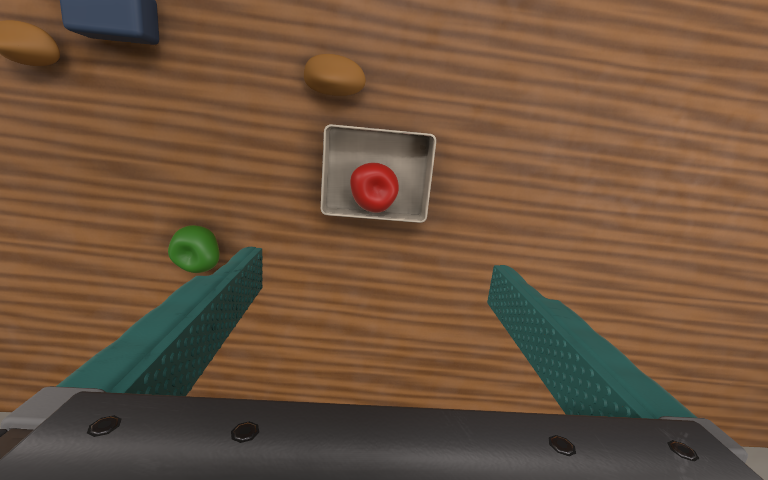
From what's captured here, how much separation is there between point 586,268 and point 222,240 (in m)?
0.622

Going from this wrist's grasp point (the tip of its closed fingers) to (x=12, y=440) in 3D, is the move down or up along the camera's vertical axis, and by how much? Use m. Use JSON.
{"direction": "down", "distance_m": 0.018}

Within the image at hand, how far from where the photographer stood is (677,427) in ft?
0.250

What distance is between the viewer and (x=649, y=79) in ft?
1.826

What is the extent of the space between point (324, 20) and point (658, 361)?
0.832m

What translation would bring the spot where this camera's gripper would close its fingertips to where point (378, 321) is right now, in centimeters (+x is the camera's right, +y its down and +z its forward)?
(-0.7, 12.5, 44.3)

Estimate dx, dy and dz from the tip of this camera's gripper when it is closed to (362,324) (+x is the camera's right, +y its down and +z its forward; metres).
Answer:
(-0.035, 0.130, 0.444)

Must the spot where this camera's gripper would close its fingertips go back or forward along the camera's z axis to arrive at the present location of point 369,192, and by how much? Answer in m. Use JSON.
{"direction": "forward", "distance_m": 0.327}

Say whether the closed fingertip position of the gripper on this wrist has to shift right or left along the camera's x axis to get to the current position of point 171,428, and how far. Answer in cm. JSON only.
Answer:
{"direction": "left", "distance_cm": 3.4}

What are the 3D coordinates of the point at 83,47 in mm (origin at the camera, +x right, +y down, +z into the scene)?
(-426, -273, 518)

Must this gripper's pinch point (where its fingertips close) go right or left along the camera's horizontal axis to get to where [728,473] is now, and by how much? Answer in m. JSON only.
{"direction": "right", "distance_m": 0.065}

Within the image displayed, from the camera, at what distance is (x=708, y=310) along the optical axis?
668 mm

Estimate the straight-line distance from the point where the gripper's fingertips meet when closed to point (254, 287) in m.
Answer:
0.067

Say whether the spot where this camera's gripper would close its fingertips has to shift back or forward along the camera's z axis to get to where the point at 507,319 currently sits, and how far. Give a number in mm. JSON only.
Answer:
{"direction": "back", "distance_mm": 26}

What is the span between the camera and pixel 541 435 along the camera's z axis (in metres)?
0.071

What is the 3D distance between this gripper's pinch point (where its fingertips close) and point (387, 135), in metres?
0.398

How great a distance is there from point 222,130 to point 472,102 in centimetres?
38.2

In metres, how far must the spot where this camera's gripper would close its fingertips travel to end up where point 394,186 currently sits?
0.343

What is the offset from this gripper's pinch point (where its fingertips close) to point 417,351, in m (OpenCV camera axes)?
(0.064, 0.184, 0.463)

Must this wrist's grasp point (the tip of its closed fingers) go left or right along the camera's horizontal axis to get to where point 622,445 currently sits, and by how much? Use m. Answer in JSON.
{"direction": "right", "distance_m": 0.049}
